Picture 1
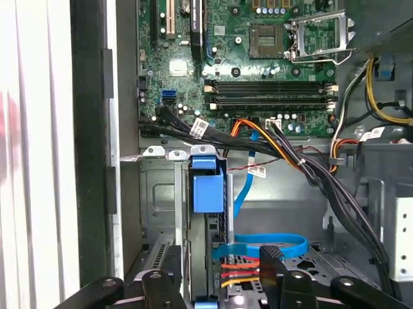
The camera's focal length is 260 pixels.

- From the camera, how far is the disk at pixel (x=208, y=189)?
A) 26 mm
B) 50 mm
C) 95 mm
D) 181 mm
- D
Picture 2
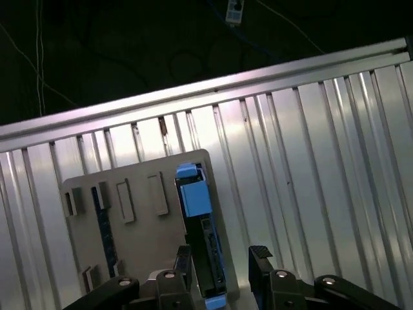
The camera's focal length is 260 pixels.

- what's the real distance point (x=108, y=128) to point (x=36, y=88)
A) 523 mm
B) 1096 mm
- B
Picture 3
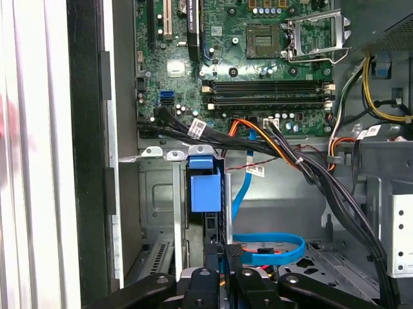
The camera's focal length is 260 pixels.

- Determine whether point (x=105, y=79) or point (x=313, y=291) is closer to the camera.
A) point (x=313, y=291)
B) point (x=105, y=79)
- A
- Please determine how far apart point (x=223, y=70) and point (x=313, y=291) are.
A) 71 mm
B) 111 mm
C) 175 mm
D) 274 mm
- D
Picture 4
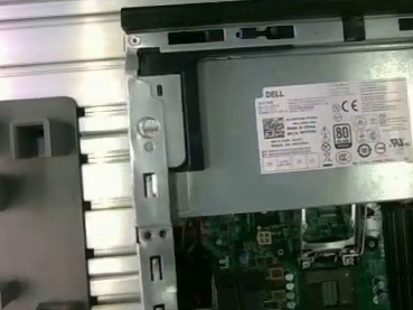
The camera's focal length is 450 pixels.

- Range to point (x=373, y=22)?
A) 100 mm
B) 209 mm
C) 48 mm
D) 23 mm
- B
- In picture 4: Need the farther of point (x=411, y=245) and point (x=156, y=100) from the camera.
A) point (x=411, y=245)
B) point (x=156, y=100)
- A
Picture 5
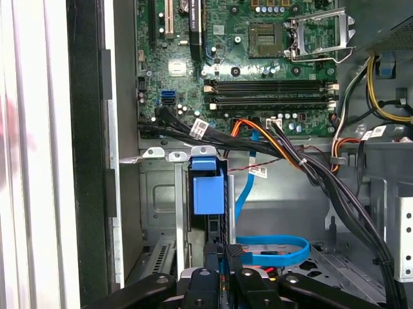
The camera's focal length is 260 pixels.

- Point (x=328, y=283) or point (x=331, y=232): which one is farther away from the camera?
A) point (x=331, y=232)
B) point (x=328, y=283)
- A
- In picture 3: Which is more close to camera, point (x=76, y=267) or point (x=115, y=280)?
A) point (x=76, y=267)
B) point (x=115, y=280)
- B
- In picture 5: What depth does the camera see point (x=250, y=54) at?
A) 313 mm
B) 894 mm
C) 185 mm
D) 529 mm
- A
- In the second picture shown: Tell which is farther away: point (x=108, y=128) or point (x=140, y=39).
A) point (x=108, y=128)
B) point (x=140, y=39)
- B
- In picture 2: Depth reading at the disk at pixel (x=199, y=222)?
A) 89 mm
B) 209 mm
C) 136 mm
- B
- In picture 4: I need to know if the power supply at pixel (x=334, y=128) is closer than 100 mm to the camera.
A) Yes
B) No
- B
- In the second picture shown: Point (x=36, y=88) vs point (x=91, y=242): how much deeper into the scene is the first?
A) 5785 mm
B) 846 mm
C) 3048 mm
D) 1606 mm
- B
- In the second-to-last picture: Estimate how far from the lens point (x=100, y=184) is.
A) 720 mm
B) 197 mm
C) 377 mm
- C
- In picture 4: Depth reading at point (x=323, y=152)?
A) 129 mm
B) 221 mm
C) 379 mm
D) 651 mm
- B
